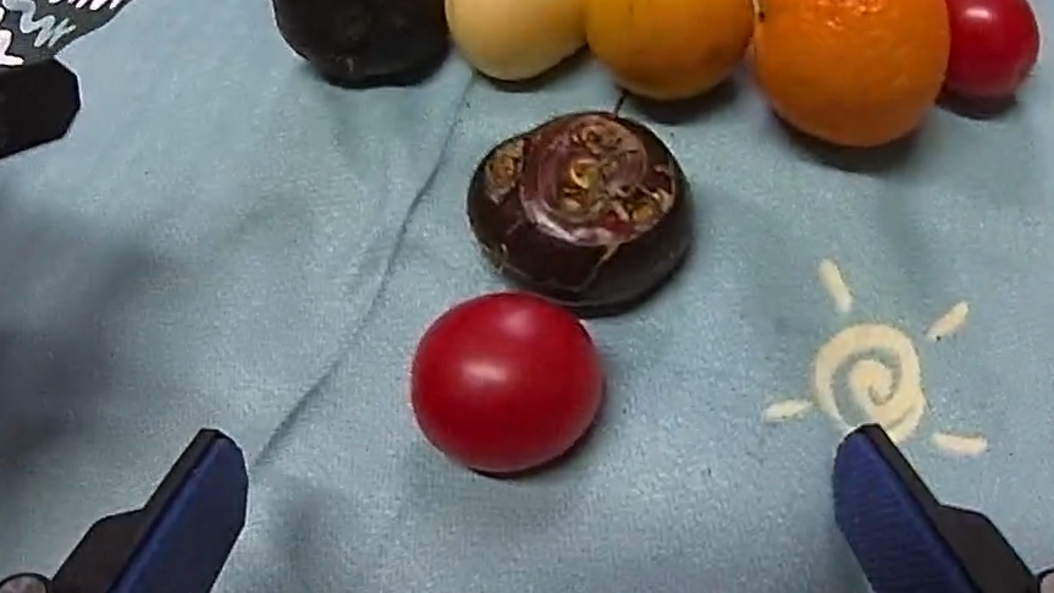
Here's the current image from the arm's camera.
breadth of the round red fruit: 3.3 cm
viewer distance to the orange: 13.0 cm
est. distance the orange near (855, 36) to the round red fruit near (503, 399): 9.1 cm
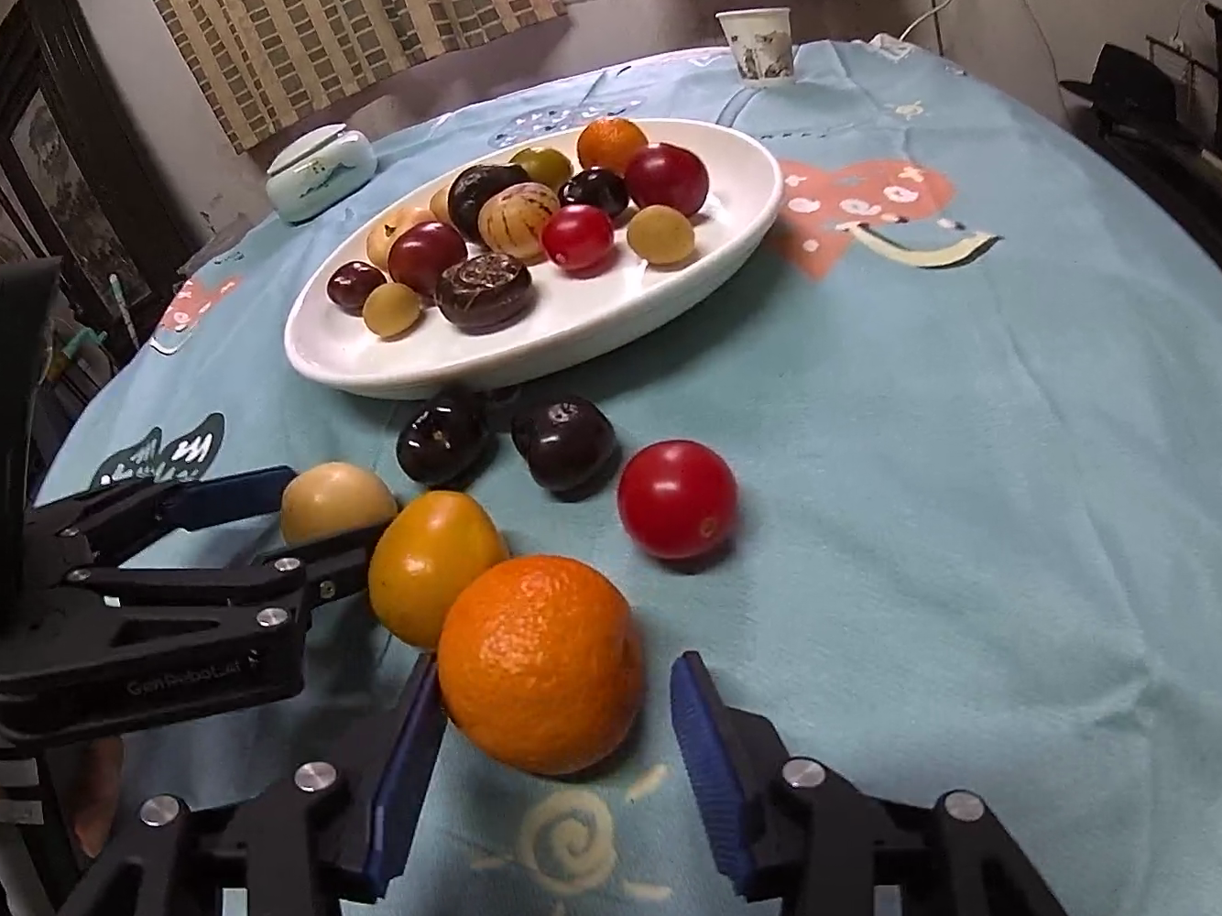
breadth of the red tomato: 2.9 cm
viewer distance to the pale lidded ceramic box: 47.9 cm
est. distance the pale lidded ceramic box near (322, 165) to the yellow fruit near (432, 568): 57.9 cm
